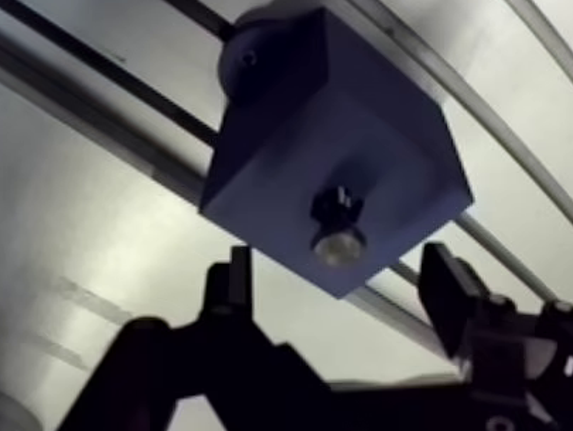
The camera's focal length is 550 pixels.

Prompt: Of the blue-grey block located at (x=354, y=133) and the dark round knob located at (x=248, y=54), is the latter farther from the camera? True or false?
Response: true

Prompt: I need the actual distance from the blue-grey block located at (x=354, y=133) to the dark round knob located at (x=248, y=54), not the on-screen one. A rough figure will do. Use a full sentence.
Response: The actual distance between the blue-grey block located at (x=354, y=133) and the dark round knob located at (x=248, y=54) is close to 73 mm.

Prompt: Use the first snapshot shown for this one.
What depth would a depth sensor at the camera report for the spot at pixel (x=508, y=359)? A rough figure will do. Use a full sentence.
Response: The spot at pixel (x=508, y=359) is at a depth of 105 mm.

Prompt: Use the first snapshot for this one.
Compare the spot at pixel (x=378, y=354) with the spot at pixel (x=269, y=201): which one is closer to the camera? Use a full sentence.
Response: Looking at the spot at pixel (x=378, y=354) and the spot at pixel (x=269, y=201), the camera sits closer to the spot at pixel (x=269, y=201).

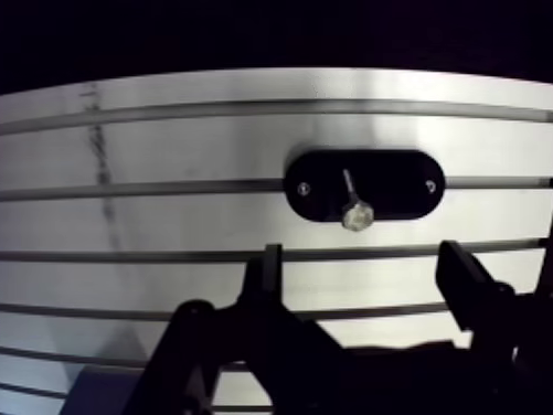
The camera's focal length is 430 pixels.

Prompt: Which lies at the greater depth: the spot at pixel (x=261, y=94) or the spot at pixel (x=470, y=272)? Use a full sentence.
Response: Of the spot at pixel (x=261, y=94) and the spot at pixel (x=470, y=272), the one farther from the camera is the spot at pixel (x=261, y=94).

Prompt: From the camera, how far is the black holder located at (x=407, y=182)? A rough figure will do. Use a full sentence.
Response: The depth of the black holder located at (x=407, y=182) is 258 mm.

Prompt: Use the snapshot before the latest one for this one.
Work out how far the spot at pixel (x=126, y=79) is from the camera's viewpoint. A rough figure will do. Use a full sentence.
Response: The range from the camera to the spot at pixel (x=126, y=79) is 249 mm.

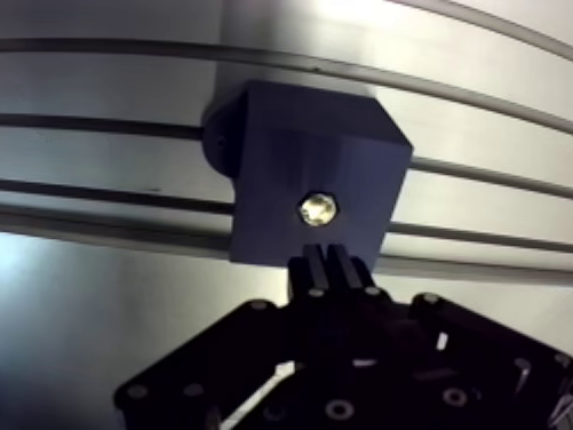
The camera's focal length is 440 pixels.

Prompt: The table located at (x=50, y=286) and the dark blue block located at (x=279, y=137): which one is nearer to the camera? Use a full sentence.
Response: In this photo, of the table located at (x=50, y=286) and the dark blue block located at (x=279, y=137), the one closer to the camera is the dark blue block.

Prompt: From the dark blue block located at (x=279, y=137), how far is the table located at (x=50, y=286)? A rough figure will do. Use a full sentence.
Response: The distance separating the dark blue block located at (x=279, y=137) and the table located at (x=50, y=286) is roughly 226 mm.

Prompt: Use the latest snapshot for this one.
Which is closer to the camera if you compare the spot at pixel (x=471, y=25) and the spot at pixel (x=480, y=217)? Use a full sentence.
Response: Comparing how far the spot at pixel (x=471, y=25) and the spot at pixel (x=480, y=217) are from the camera, the nearer is the spot at pixel (x=471, y=25).

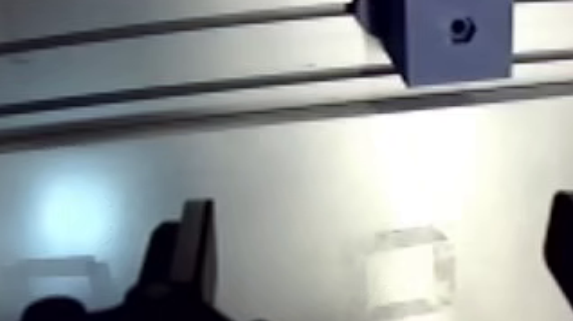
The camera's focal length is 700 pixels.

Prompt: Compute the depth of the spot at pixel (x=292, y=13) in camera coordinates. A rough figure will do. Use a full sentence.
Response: The distance from the camera to the spot at pixel (x=292, y=13) is 498 mm.

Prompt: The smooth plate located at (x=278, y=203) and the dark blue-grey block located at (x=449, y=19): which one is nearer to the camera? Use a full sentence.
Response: Between the smooth plate located at (x=278, y=203) and the dark blue-grey block located at (x=449, y=19), the one more in the foreground is the dark blue-grey block.

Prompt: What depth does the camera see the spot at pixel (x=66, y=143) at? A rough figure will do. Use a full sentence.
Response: By my estimate, the spot at pixel (x=66, y=143) is 516 mm from the camera.

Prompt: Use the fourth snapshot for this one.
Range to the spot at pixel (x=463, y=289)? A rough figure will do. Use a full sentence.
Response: The spot at pixel (x=463, y=289) appears at a camera distance of 608 mm.

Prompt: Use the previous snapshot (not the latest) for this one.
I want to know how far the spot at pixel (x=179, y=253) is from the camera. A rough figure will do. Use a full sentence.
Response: The camera is separated from the spot at pixel (x=179, y=253) by 284 mm.

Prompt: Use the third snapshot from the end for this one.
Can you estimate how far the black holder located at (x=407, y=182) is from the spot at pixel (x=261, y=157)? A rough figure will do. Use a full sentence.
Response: The estimated distance from the black holder located at (x=407, y=182) to the spot at pixel (x=261, y=157) is 94 mm.

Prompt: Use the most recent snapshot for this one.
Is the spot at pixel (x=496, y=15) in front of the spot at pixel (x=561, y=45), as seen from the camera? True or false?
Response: true

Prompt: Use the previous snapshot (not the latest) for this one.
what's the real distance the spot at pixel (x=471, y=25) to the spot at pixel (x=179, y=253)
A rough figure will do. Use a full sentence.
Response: A string stretched from the spot at pixel (x=471, y=25) to the spot at pixel (x=179, y=253) would measure 234 mm.

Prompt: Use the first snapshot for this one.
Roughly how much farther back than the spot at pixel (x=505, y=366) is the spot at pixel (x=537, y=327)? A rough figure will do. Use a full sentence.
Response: Taking the spot at pixel (x=505, y=366) as the reference, the spot at pixel (x=537, y=327) is farther away by 29 mm.

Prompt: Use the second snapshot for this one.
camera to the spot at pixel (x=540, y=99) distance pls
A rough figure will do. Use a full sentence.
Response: The z-distance from the camera to the spot at pixel (x=540, y=99) is 251 mm.

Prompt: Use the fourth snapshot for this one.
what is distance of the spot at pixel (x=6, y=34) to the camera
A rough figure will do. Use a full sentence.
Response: The camera is separated from the spot at pixel (x=6, y=34) by 480 mm.

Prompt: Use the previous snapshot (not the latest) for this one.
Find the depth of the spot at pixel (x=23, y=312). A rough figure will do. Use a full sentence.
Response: The camera sees the spot at pixel (x=23, y=312) at a depth of 310 mm.

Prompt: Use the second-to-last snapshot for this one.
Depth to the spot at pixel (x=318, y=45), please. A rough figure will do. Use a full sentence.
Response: By my estimate, the spot at pixel (x=318, y=45) is 228 mm from the camera.

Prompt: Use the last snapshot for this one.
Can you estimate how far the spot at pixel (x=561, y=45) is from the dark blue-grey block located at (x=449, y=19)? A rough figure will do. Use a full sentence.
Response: distance from the dark blue-grey block located at (x=449, y=19) to the spot at pixel (x=561, y=45) is roughly 146 mm

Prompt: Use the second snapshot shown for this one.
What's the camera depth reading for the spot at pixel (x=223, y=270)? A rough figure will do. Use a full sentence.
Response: The spot at pixel (x=223, y=270) lies at roughly 292 mm from the camera.

